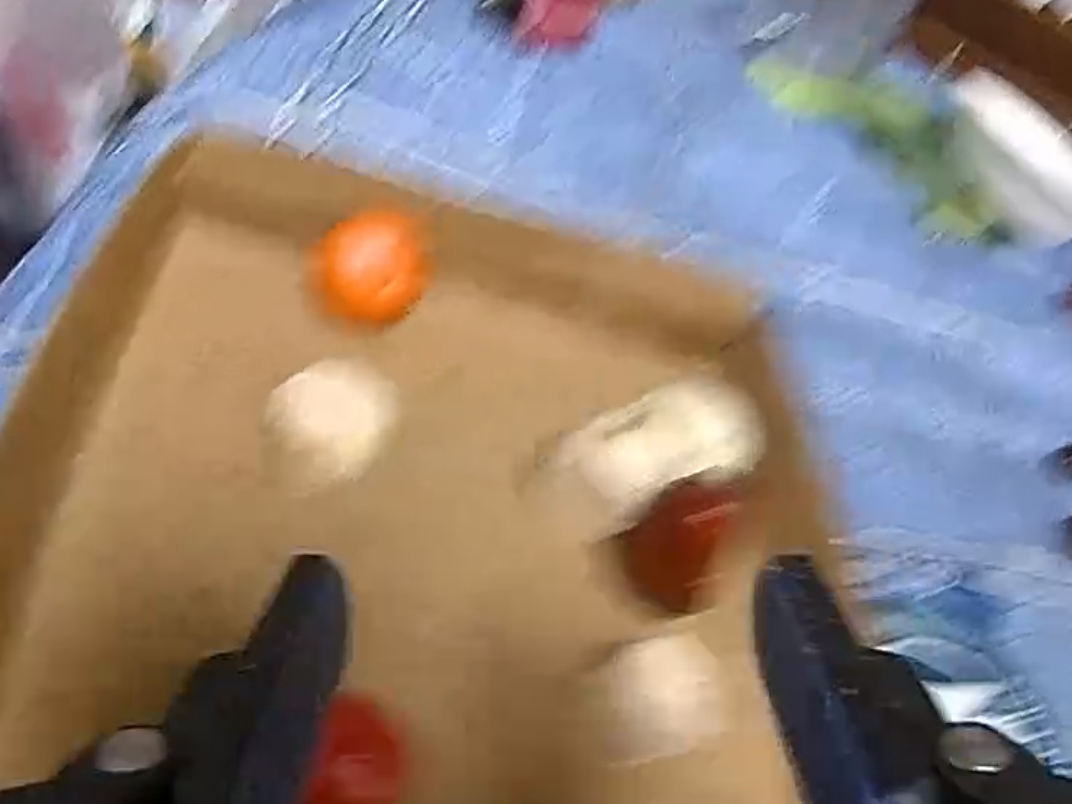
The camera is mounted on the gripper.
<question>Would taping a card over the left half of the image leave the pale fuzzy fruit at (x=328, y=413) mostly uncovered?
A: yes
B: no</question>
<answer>B</answer>
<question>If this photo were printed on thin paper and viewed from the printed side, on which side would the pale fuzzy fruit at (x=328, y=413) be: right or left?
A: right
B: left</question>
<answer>B</answer>
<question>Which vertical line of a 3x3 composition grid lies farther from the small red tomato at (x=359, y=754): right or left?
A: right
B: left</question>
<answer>A</answer>
